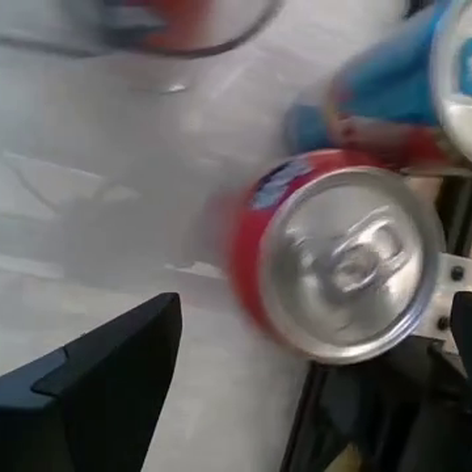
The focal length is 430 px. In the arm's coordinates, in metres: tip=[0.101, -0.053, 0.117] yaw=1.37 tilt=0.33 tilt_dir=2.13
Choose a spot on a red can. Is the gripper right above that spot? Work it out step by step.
Red can: at (340, 256)
Where the gripper would land: (301, 289)
Gap right in the image ≈ 0.011 m
Gap up in the image ≈ 0.009 m
Image right, in the arm's axes = (cos(yaw), sin(yaw)) = (cos(1.37), sin(1.37)) = (0.199, 0.980)
Image up, in the arm's axes = (-sin(yaw), cos(yaw)) = (-0.980, 0.199)
Move = gap right · image right + gap up · image up = 0.011 · (0.199, 0.980) + 0.009 · (-0.980, 0.199) = (-0.007, 0.013) m
New position = tip + move = (0.101, -0.053) + (-0.007, 0.013) = (0.094, -0.040) m
Distance to move = √((-0.007)² + 0.013²) = 0.015 m
Lined up (within 0.02 m)? 0.015 < 0.02, so yes
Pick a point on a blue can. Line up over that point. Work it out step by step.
Blue can: at (471, 85)
Where the gripper would land: (301, 289)
Gap right in the image ≈ 0.044 m
Gap up in the image ≈ 0.058 m
Image right, in the arm's axes = (cos(yaw), sin(yaw)) = (cos(1.37), sin(1.37)) = (0.199, 0.980)
Image up, in the arm's axes = (-sin(yaw), cos(yaw)) = (-0.980, 0.199)
Move = gap right · image right + gap up · image up = 0.044 · (0.199, 0.980) + 0.058 · (-0.980, 0.199) = (-0.048, 0.055) m
New position = tip + move = (0.101, -0.053) + (-0.048, 0.055) = (0.053, 0.002) m
Distance to move = √((-0.048)² + 0.055²) = 0.073 m
Lined up before moving (within 0.02 m)? 0.073 ≥ 0.02, so no
